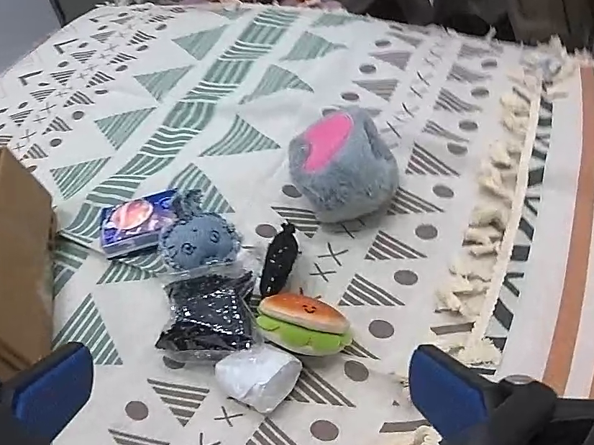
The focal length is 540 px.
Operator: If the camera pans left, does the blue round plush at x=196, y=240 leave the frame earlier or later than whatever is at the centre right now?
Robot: later
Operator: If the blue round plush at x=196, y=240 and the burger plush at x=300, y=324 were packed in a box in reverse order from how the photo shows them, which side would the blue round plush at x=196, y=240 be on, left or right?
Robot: right
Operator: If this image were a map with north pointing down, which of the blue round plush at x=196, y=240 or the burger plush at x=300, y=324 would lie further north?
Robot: the burger plush
